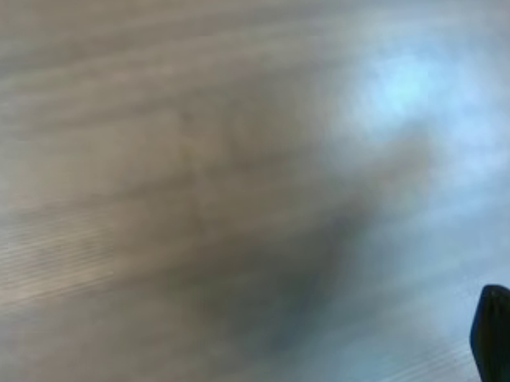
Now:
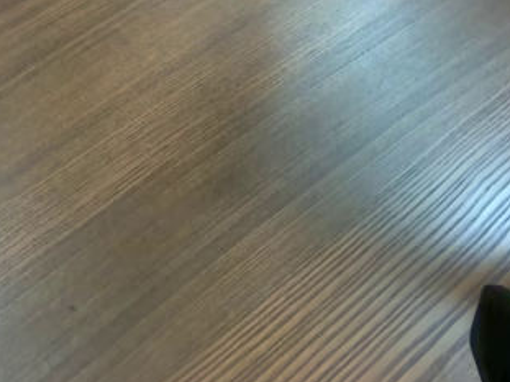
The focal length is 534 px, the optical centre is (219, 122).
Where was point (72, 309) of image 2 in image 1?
[266, 304]
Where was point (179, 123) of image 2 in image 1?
[399, 176]
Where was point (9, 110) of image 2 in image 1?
[276, 105]
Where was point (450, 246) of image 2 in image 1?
out of view
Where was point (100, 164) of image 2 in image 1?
[329, 184]
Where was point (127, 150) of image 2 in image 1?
[353, 180]
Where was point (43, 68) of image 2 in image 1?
[314, 80]
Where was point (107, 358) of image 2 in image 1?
[277, 362]
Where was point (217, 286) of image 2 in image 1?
[382, 334]
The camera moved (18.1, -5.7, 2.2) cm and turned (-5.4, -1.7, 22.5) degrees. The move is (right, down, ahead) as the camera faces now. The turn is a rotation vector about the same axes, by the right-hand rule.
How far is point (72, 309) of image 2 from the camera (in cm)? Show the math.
Same point in image 1: (266, 304)
Lens distortion: small
Without the rotation = (266, 304) rotated by (5.4, 1.7, -22.5) degrees = (335, 217)
Parallax in x = 335 - 72 = 263 px
Pixels from centre = 335 - 219 = 116 px
Depth = (focal length * move right - pixels from centre * move ahead) / parallax = (534 * 18.1 - 116 * 2.2) / 263 = (9665.4 - 255.2) / 263 = 9410.2 / 263 = 35.8 cm
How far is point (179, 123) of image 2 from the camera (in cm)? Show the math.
Same point in image 1: (399, 176)
Lens distortion: small
Without the rotation = (399, 176) rotated by (5.4, 1.7, -22.5) degrees = (414, 50)
Parallax in x = 414 - 179 = 235 px
Pixels from centre = 414 - 219 = 195 px
Depth = (focal length * move right - pixels from centre * move ahead) / parallax = (534 * 18.1 - 195 * 2.2) / 235 = (9665.4 - 429) / 235 = 9236.4 / 235 = 39.3 cm
